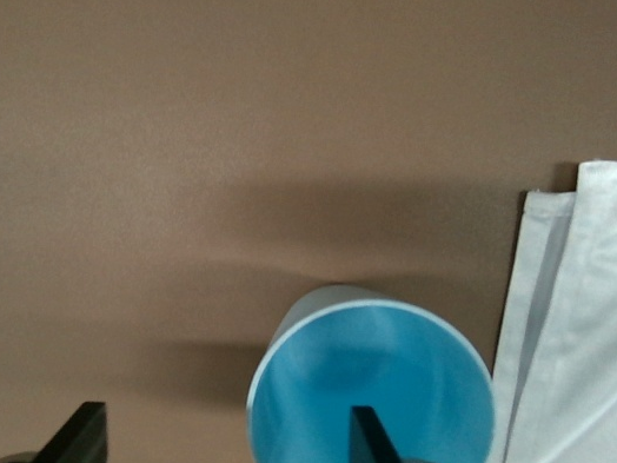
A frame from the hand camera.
left/right distance from the fingertips to the blue cup at pixel (349, 346)
Measure in centimetres. -> right 5.5
Tool tip moves 3 cm along its heading. Still short of the cloth at pixel (563, 355) afterwards? Return a boolean. -> true
I need to center on the cloth at pixel (563, 355). Shift left or right? -> right
Along the viewing direction, how far away is the blue cup at pixel (349, 346)? Measure in centimetres. Just the number. -> 22.1
